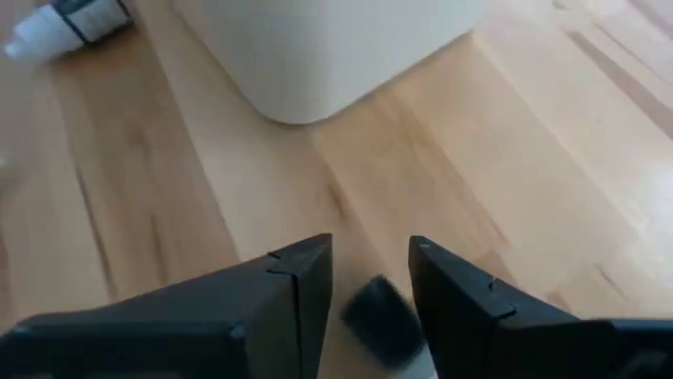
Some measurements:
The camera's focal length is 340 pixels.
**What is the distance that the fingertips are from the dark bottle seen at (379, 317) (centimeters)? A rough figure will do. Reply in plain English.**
The gap between the jaw tips and the dark bottle seen at (379, 317) is about 2 centimeters.

